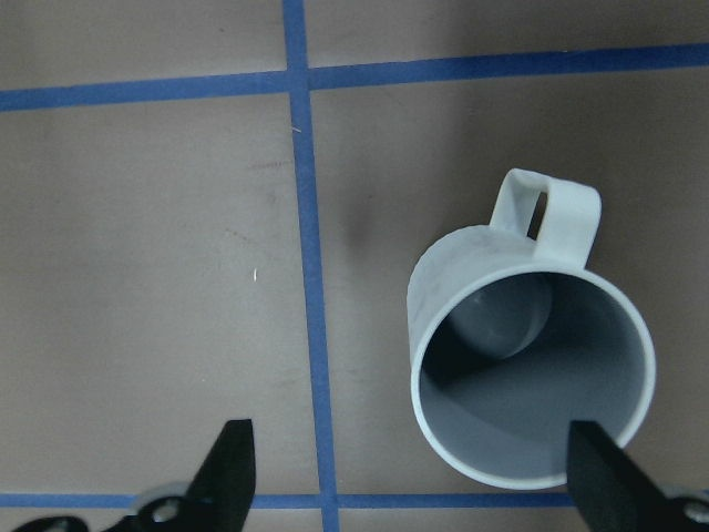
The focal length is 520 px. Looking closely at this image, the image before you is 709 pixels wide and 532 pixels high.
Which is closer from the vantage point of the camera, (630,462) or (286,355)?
(630,462)

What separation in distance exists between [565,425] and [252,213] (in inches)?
6.76

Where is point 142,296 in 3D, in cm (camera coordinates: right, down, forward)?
(-11.8, 1.6, 27.5)

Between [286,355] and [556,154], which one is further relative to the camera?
[286,355]

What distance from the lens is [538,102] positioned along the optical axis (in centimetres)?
23.9

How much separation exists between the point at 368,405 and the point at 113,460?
0.157 meters

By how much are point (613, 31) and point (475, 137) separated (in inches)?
2.93

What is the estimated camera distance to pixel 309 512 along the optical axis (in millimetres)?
310

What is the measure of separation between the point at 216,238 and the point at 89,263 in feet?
0.231

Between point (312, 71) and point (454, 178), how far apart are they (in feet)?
0.274

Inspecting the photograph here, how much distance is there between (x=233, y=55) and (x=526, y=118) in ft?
0.457

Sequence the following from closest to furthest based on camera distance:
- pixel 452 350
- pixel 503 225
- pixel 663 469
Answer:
pixel 503 225
pixel 452 350
pixel 663 469

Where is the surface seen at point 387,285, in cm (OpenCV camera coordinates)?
(1.2, 1.0, 26.8)

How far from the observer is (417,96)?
241 mm

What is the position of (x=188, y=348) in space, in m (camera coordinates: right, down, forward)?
(-0.096, 0.045, 0.283)

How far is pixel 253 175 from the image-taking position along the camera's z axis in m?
0.255

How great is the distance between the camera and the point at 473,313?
26.6 centimetres

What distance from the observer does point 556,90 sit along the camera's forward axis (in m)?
0.237

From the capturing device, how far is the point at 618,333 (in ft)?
0.606

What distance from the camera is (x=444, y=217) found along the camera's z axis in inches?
10.09

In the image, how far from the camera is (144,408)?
0.295 metres

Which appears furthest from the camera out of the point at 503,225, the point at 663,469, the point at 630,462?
the point at 663,469

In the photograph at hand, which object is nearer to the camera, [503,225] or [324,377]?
[503,225]
